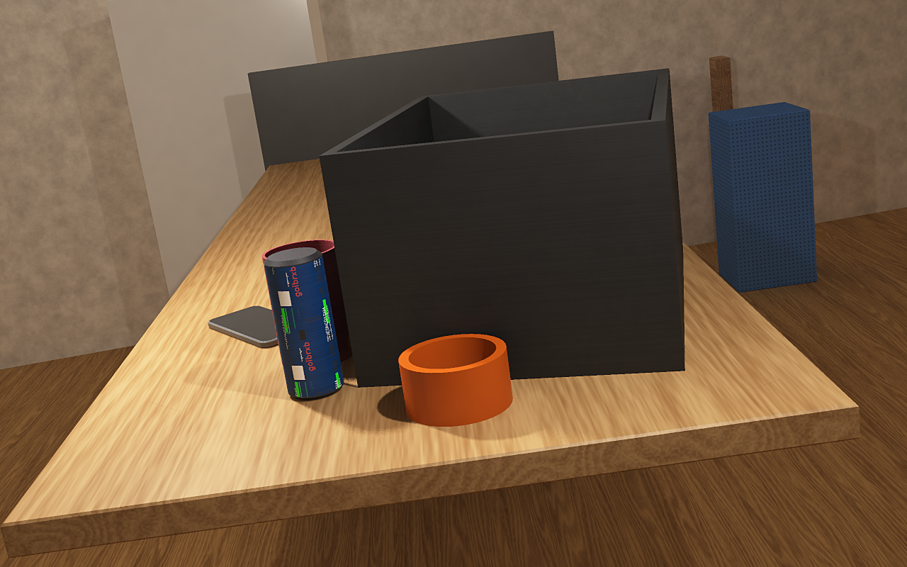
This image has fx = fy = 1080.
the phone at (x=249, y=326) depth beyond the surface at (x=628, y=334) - 0.277 m.
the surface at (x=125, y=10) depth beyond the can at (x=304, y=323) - 1.772 m.
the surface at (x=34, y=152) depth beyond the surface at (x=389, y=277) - 2.777 m.
